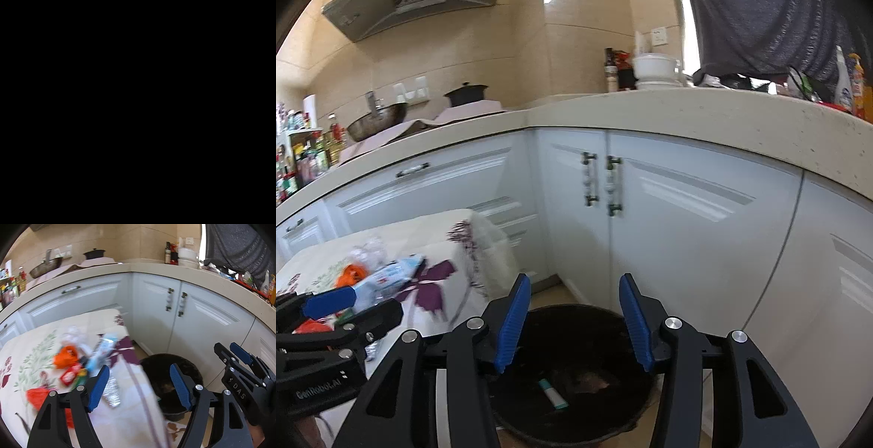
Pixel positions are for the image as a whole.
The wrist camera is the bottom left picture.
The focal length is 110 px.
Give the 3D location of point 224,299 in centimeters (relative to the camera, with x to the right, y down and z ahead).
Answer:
(29.4, -14.2, 25.9)

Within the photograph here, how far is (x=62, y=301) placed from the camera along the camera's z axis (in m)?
0.468

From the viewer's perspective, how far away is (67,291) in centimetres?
43.7

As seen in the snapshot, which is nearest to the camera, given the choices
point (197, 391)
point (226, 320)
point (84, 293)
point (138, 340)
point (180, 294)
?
point (197, 391)

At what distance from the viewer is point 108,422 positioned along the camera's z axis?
111 mm

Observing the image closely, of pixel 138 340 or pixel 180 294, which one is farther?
pixel 138 340

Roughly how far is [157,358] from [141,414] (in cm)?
32.9

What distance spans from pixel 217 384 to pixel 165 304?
1.637ft

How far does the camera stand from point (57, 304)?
45.4 cm

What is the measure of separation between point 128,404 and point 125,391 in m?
0.023

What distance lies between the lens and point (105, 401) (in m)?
0.137

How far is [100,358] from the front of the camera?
0.164m

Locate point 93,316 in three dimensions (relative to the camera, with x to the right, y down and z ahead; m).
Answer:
(-0.160, -0.082, 0.343)

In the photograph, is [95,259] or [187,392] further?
[95,259]

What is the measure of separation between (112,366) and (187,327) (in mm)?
405

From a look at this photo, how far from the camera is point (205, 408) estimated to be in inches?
1.91

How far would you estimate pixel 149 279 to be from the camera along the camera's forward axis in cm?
53.3
